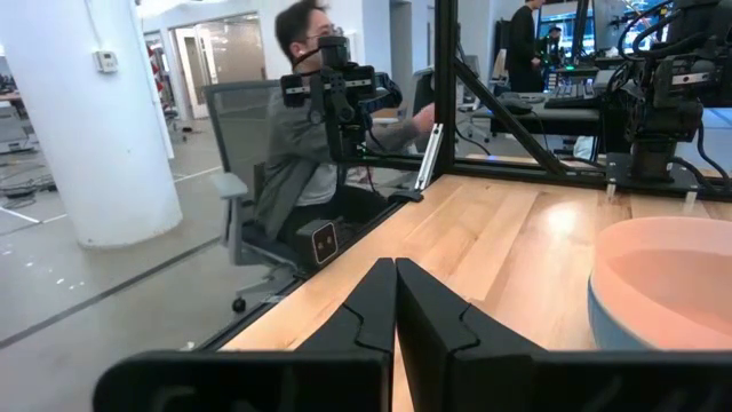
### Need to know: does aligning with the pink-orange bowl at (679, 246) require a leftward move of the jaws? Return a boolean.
false

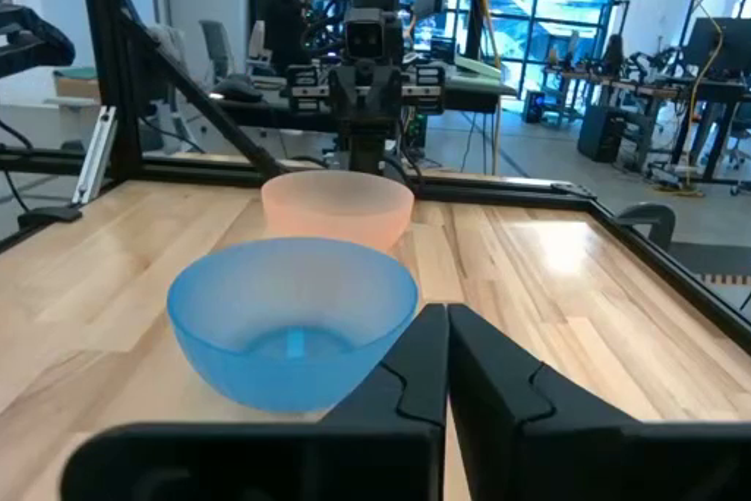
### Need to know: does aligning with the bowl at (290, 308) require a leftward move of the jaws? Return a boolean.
true

